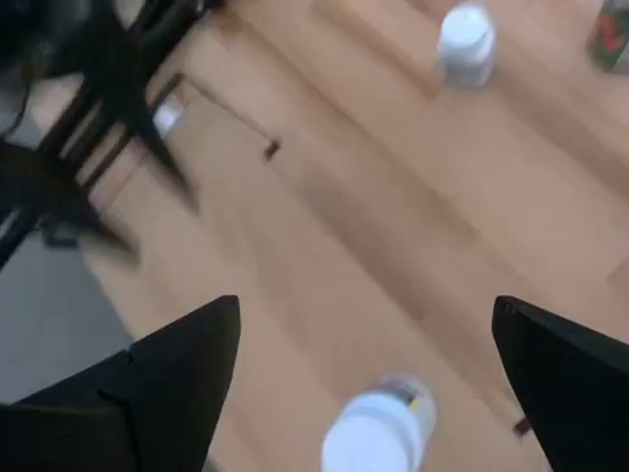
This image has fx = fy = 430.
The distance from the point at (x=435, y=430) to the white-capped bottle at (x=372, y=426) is 8.7 cm.
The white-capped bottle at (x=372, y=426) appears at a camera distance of 21.5 cm.
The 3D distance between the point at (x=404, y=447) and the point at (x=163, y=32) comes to 58.6 cm.
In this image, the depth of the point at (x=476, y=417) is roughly 26.9 cm.
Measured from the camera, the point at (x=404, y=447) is 21.0 cm away.
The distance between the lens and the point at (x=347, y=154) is 48.7 cm.
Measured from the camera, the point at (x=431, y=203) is 44.3 cm away.
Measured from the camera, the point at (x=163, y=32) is 57.9 cm away.
